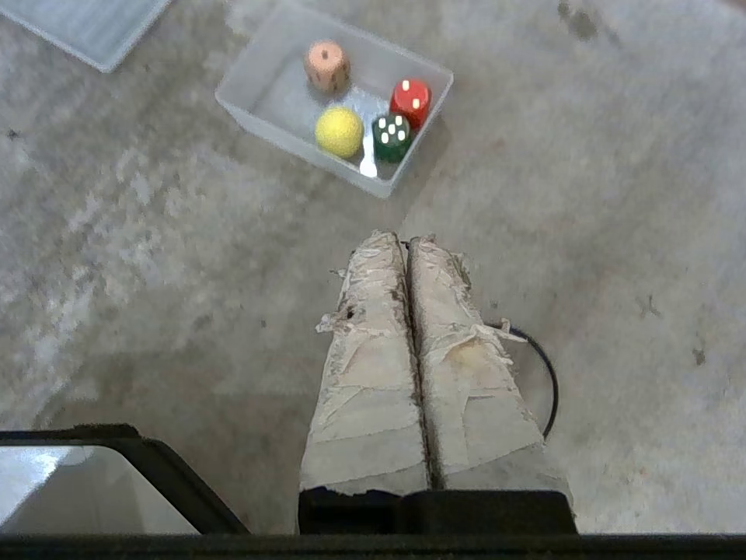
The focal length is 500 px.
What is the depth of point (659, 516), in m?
0.58
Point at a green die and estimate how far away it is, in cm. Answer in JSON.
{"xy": [391, 125], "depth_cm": 64.5}
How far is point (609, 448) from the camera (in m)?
0.60
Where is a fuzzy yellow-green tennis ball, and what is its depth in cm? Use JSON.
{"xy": [339, 123], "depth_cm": 64.4}
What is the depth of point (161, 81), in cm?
74.7
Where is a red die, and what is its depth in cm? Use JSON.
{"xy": [411, 92], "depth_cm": 65.9}
